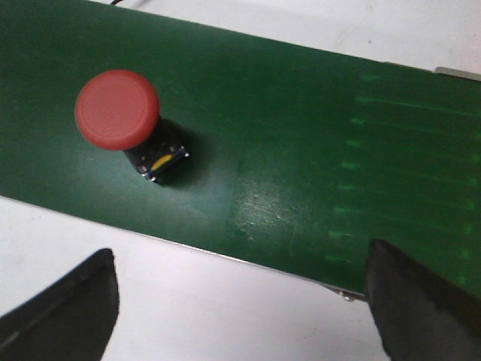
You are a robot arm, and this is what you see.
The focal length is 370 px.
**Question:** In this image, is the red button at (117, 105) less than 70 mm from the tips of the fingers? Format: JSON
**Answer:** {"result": false}

